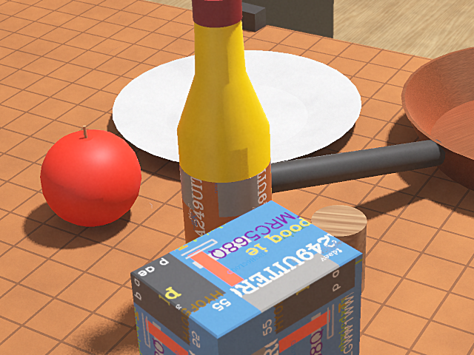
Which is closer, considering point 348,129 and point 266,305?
point 266,305

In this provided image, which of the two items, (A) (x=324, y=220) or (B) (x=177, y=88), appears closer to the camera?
(A) (x=324, y=220)

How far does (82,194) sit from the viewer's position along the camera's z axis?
2.537ft

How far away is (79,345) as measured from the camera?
69.6cm

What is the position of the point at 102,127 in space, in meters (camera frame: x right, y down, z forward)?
(-0.125, -0.046, 0.955)

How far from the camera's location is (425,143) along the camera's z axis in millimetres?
816

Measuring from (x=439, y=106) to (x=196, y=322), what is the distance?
53.5 cm

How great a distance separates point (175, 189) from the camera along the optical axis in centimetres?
85.8

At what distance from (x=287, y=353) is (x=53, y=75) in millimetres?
628

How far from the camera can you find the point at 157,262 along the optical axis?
50.3cm

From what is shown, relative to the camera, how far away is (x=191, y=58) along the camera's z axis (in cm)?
103.5

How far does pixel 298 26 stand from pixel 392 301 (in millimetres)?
1871

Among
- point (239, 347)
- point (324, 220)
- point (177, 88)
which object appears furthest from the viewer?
point (177, 88)

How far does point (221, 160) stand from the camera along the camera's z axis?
639mm

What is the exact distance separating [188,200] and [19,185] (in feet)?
0.84

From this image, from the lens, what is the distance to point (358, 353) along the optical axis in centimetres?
53.7

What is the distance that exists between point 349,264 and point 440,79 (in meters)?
0.48

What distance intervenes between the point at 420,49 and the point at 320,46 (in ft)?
5.35

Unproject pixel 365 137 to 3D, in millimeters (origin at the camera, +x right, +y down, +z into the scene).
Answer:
(115, -36, 921)

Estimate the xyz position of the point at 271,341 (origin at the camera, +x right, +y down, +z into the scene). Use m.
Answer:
(0.016, 0.077, 0.482)

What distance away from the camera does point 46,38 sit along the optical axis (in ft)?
3.72

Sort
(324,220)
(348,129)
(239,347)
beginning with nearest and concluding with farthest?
(239,347), (324,220), (348,129)

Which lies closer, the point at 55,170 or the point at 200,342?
the point at 200,342
